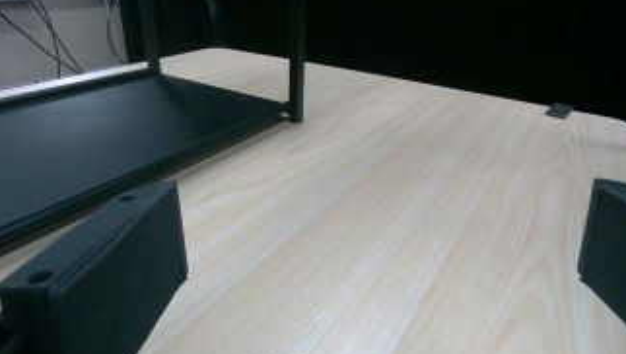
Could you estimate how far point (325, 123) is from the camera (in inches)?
15.38

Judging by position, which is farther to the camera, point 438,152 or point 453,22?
point 453,22

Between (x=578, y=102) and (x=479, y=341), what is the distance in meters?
0.945

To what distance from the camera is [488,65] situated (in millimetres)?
996

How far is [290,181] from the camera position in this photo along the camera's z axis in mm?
290

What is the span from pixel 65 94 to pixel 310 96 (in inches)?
9.30

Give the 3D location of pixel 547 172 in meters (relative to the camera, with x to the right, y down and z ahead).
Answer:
(0.178, -0.004, 0.307)

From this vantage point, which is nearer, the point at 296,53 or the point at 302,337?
the point at 302,337

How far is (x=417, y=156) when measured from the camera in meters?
0.330

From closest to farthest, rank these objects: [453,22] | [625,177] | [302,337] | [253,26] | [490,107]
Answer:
[302,337] < [625,177] < [490,107] < [453,22] < [253,26]

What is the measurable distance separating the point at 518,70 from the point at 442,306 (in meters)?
0.941

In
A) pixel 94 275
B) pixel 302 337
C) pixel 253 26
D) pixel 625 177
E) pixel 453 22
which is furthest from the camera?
pixel 253 26

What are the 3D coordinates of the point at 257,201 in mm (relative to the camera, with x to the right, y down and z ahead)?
(-34, 15, 267)

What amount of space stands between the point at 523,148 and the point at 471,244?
16.2 cm

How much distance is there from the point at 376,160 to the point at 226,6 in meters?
1.216

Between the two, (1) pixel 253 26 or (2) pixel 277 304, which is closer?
(2) pixel 277 304

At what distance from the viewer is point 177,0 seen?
54.53 inches

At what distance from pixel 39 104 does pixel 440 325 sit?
0.389 meters

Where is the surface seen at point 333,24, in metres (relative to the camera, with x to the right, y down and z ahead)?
(0.059, -0.434, 1.186)

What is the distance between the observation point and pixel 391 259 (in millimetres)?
216

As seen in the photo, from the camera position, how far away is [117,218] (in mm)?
79

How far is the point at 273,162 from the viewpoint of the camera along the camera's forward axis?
31.6cm

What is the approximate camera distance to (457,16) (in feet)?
3.272
